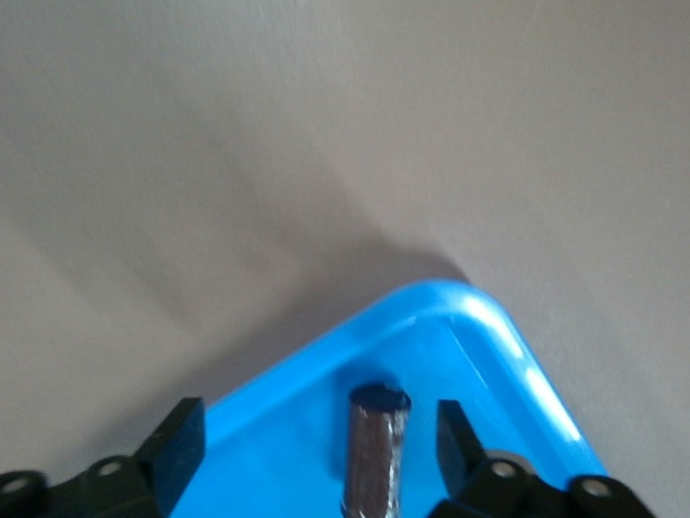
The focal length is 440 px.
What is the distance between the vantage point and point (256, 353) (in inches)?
8.44

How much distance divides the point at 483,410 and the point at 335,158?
0.142m

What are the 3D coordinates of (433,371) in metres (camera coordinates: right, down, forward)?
(0.043, 0.055, 0.211)

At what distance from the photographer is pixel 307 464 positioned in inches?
8.77

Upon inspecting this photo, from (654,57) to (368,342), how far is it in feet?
0.565

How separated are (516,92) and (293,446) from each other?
0.199 m

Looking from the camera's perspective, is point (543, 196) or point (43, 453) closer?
point (543, 196)

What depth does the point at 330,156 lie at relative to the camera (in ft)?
0.645

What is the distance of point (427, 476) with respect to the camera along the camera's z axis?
8.76 inches

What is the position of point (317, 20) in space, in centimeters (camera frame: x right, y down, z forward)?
(-1.2, -10.2, 18.7)

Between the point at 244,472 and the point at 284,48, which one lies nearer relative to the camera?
the point at 284,48

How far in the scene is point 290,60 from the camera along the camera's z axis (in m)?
0.190

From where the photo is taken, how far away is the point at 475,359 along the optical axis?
205 mm

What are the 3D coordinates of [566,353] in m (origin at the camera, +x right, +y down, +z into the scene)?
(0.108, 0.046, 0.210)

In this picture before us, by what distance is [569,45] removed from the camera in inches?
7.29

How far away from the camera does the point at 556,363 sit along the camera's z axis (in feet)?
0.691

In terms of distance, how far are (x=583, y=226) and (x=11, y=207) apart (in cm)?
26.8

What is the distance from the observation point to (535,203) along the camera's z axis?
197 millimetres

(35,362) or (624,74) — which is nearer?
(624,74)

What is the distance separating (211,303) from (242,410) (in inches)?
2.15

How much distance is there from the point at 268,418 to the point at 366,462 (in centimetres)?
5.5
